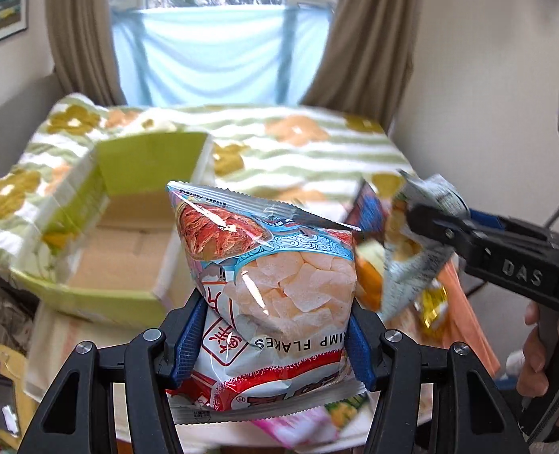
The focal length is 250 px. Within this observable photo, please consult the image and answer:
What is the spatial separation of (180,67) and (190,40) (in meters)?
0.187

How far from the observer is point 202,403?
76 mm

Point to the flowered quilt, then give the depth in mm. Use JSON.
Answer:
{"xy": [313, 148], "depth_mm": 964}

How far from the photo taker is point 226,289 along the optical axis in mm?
87

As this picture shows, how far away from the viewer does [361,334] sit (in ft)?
0.269

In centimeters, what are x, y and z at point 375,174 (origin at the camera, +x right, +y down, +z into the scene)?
(36.5, -19.8, 87.6)

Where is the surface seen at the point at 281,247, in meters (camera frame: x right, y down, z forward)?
(0.001, 0.008, 0.100)

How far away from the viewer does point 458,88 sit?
71.1cm

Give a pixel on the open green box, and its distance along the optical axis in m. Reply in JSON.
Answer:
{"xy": [113, 236], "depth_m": 0.366}

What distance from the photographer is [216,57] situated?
1178mm

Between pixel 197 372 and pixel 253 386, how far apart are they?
22 mm

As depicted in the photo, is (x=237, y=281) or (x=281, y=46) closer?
(x=237, y=281)

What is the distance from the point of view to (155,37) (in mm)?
999

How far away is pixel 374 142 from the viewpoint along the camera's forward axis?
1051mm

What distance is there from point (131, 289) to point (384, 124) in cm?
148.6

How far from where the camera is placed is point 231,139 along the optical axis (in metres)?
0.960

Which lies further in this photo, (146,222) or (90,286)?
(146,222)

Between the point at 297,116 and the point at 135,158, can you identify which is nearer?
the point at 135,158

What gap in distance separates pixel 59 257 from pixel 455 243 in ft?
1.573
